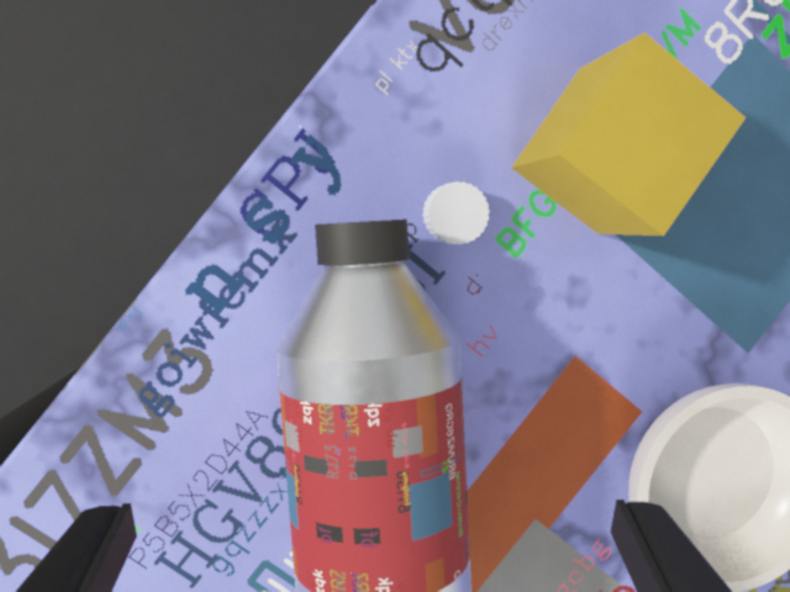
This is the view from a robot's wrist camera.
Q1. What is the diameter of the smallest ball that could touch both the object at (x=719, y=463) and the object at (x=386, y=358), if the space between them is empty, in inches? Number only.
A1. 2.7

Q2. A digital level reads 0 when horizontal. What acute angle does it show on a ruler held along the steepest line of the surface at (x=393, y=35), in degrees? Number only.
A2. 0

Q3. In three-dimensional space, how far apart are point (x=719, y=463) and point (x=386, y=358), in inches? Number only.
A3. 6.5

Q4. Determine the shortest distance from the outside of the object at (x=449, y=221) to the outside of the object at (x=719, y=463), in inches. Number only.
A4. 3.9

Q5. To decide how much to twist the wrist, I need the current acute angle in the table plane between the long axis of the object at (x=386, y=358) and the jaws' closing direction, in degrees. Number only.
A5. 86

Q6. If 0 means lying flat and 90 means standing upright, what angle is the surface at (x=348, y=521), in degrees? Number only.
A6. 24

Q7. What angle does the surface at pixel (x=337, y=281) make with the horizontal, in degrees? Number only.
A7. 49

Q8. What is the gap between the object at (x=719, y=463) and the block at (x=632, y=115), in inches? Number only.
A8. 2.7

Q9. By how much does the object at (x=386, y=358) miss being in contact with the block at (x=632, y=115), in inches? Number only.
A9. 1.9

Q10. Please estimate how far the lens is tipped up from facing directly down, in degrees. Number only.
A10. 10

